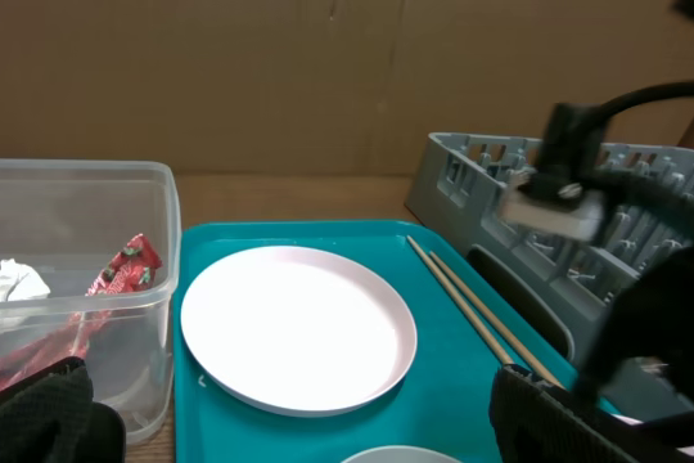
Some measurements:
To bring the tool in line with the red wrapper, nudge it left.
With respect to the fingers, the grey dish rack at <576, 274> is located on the right.
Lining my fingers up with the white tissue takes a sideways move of 201 mm left.
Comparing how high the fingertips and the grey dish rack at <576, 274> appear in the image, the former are lower.
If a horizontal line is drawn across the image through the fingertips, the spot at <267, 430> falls below it.
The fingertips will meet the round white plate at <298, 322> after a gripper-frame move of 5 mm right, 147 mm down and 209 mm forward.
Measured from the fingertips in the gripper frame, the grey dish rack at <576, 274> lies 236 mm right, 110 mm down and 224 mm forward.
